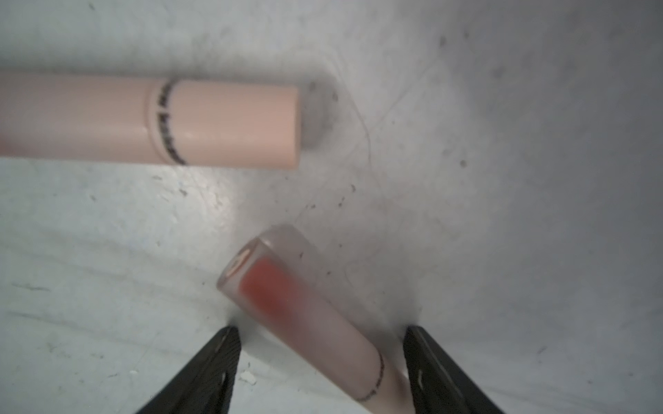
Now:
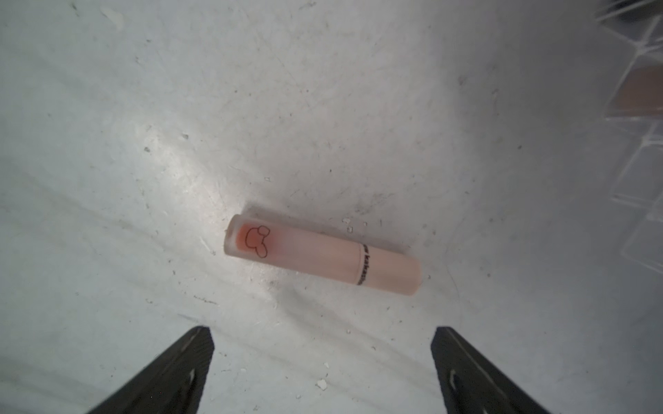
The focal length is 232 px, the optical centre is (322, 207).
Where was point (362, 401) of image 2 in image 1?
[306, 391]
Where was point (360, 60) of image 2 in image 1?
out of view
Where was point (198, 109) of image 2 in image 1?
out of view
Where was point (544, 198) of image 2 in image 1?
out of view
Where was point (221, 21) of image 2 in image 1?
out of view
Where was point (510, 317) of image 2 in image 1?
[512, 233]
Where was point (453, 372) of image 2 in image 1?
on the gripper
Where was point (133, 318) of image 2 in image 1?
out of view
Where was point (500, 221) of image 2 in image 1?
[457, 34]
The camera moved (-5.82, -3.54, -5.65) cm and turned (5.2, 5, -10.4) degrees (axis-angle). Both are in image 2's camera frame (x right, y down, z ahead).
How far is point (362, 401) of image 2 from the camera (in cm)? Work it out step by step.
Same point in image 1: (306, 391)
Lens distortion: small, but non-square pixels can throw off triangulation
Estimated depth ≈ 15.5 cm
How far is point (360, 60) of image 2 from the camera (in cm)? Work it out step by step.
Same point in image 1: out of view, so can't triangulate
Estimated depth ≈ 9.7 cm
